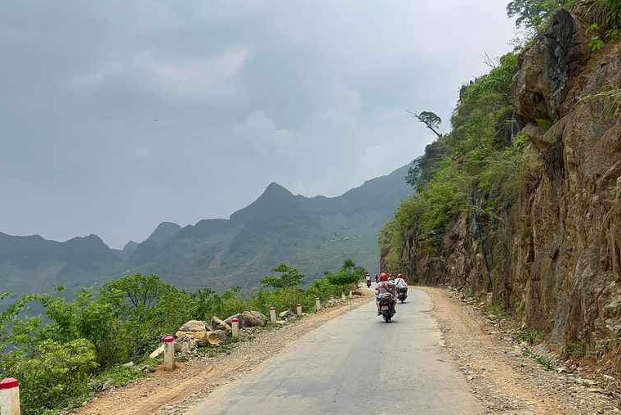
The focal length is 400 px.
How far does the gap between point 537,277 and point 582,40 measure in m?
5.95

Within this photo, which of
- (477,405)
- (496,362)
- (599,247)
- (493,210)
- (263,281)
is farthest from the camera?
(263,281)

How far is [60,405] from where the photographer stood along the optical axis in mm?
7111

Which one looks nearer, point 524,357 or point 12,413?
point 12,413

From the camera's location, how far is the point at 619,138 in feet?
22.5

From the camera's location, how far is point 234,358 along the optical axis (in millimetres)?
10441

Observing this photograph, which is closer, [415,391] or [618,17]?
[415,391]

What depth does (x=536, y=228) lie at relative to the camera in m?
10.8

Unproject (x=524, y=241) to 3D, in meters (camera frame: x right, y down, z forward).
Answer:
(6.29, 0.98, 11.88)

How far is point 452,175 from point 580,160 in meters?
25.4

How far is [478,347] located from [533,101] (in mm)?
6992

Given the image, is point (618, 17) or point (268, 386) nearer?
point (268, 386)

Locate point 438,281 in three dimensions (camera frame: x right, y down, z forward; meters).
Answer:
(13.36, 7.69, 42.27)

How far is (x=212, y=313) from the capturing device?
58.1ft

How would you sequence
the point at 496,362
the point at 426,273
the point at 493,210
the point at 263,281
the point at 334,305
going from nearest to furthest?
the point at 496,362 < the point at 493,210 < the point at 334,305 < the point at 263,281 < the point at 426,273

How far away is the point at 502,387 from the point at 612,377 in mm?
1455

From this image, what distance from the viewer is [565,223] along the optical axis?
8.69 metres

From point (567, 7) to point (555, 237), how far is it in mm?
6581

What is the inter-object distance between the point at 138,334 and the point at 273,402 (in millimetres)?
8648

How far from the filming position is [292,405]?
18.9 ft

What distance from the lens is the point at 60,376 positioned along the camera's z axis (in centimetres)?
789

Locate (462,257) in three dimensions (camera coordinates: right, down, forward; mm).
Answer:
(12248, 4009, 32516)

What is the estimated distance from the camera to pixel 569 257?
8224mm
